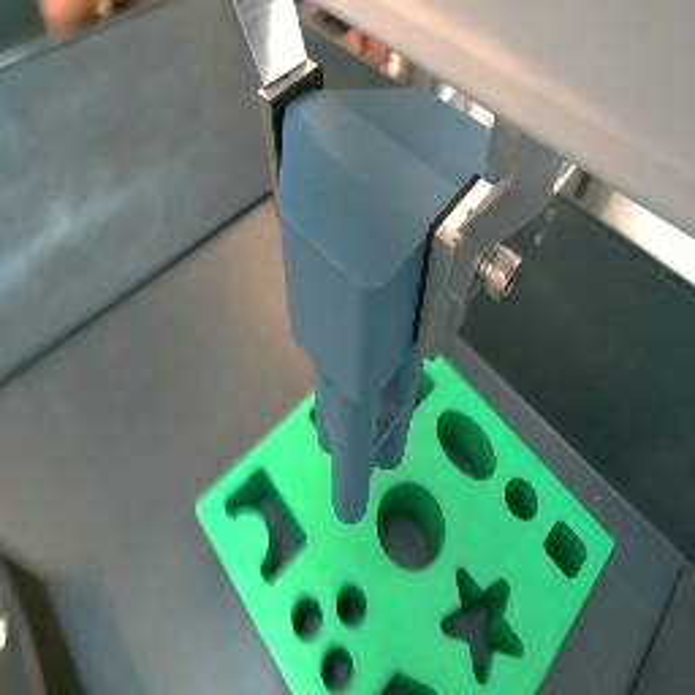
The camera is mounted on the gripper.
Operator: Find any prongs. Give the pixel, then the depth in millimetres.
Robot: (357, 449), 168 millimetres
Operator: How far does the camera sit from point (457, 519) (millimetres)? Tell me briefly.
Robot: Estimated at 329 millimetres.
Operator: distance from camera to point (142, 351) (millimetres)? Tell me briefly.
Robot: Depth: 455 millimetres.
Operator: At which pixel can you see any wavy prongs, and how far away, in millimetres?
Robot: This photo doesn't show any wavy prongs.
